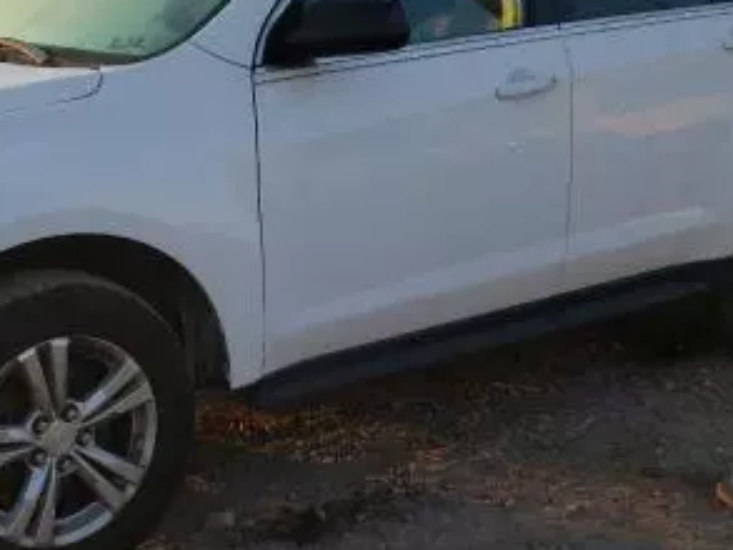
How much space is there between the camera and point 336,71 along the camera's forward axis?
3.36 metres

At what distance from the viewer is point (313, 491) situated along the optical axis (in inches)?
146

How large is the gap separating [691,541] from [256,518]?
1162 mm

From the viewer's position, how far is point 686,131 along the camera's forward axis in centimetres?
425

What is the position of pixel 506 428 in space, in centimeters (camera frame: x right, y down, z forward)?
(45, 50, 422)

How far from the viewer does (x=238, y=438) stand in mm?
4077

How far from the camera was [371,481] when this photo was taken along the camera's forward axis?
149 inches

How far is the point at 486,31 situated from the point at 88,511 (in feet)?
5.98

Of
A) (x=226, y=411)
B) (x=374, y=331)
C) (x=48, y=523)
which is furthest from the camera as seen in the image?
(x=226, y=411)

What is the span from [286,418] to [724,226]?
1655 millimetres

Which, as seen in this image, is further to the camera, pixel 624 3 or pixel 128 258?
pixel 624 3

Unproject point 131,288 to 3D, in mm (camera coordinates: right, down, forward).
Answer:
(-617, 38, 3226)

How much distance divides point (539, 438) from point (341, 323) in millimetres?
1003

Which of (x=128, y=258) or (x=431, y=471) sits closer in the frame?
(x=128, y=258)

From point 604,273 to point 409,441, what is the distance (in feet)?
2.73

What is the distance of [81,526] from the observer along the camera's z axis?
3.07 m

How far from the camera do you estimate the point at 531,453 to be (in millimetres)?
4034

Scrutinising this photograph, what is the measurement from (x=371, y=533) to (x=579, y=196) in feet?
4.13

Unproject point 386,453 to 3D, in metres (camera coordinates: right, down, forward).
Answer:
(0.06, 0.56, 3.99)

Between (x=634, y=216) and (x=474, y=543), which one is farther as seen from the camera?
(x=634, y=216)

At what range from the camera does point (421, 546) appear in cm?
339

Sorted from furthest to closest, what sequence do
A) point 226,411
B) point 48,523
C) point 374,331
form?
point 226,411 > point 374,331 > point 48,523

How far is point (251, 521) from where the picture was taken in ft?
11.5
